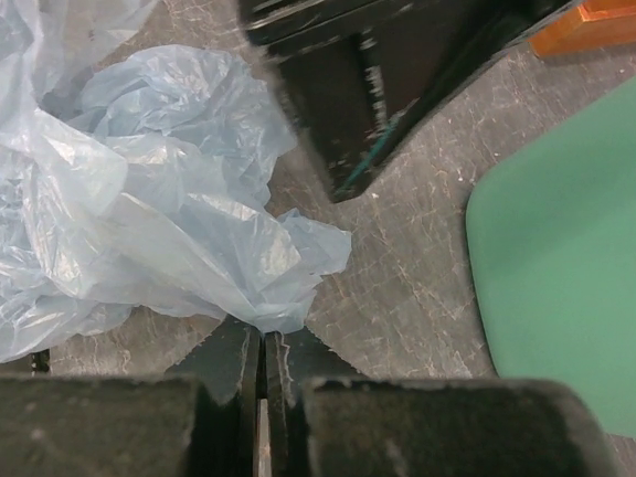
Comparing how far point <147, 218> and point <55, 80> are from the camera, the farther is point <55, 80>.
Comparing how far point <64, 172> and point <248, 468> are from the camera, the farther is point <64, 172>.
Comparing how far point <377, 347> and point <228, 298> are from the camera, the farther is point <377, 347>.
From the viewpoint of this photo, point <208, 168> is 137 mm away.
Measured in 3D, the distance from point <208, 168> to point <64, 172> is 42 mm.
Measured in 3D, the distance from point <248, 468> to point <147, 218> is 83 mm.
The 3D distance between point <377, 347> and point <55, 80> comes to 234 mm.
